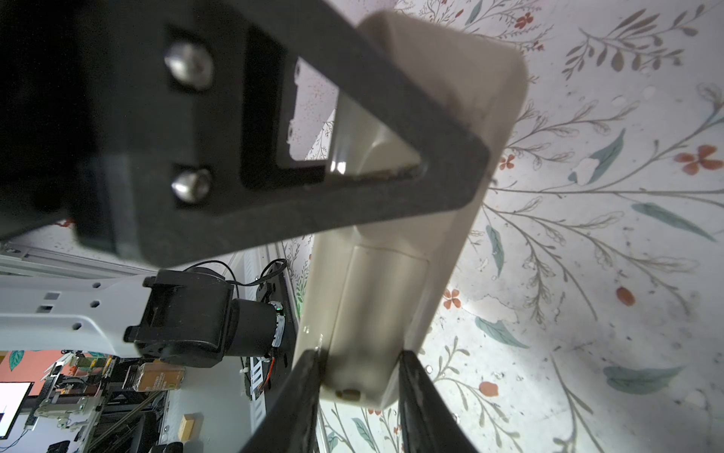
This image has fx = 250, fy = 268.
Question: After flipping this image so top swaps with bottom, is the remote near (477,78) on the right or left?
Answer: Right.

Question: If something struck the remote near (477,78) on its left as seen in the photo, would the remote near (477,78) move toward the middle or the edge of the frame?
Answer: The edge.

